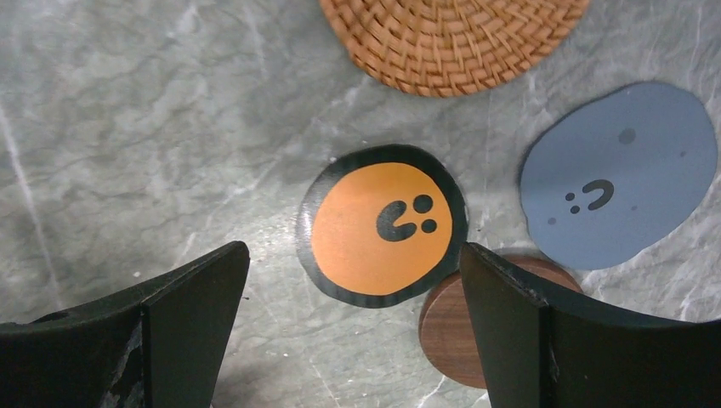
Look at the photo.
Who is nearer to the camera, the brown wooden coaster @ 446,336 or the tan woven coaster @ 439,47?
tan woven coaster
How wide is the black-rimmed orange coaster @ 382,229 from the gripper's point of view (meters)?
0.086
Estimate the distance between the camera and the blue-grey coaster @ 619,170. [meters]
0.165
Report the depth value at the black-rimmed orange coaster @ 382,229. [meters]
0.182
